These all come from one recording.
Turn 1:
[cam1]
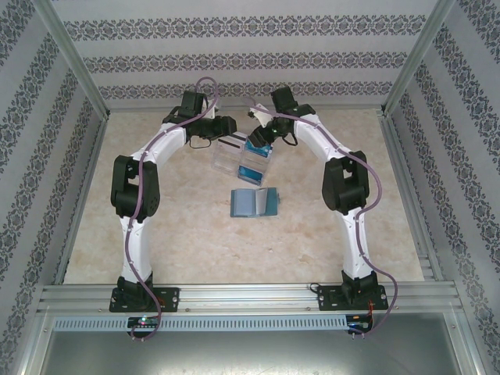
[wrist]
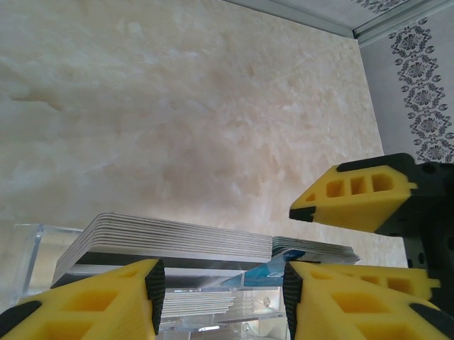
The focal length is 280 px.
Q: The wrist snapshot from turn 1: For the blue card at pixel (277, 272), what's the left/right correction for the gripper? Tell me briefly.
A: Maybe 32 millimetres to the right.
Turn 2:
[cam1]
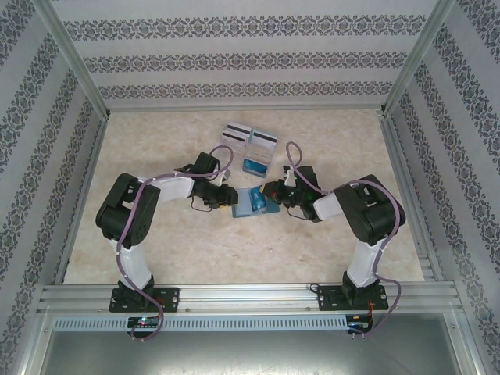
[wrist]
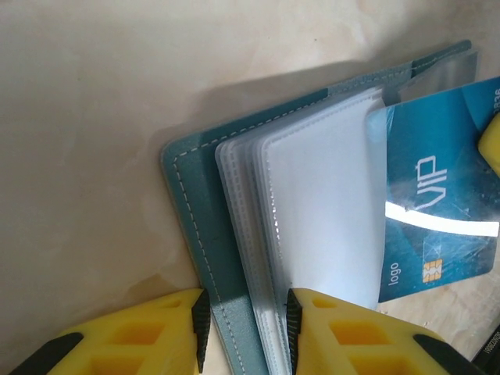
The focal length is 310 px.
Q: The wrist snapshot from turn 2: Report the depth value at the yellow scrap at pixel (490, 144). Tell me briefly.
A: 104 millimetres.
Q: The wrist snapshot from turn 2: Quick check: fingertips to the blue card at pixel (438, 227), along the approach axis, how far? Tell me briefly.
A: Approx. 32 millimetres.
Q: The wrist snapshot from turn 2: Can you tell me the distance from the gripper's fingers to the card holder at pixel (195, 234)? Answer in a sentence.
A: It measures 28 millimetres.
